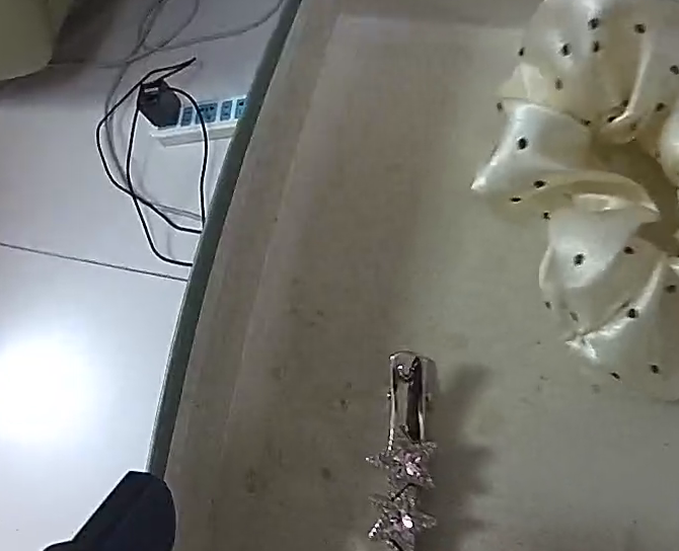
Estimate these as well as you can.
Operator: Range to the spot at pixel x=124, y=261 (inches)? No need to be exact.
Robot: 34 in
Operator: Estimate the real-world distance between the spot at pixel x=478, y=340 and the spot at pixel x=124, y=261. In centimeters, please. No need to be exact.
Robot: 80 cm
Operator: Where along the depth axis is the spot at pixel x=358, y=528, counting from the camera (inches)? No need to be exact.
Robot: 6 in
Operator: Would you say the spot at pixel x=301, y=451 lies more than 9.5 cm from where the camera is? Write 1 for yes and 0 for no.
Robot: 1
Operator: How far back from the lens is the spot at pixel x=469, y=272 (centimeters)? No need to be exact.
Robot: 17 cm
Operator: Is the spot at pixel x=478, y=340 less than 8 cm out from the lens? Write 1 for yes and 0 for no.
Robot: 0
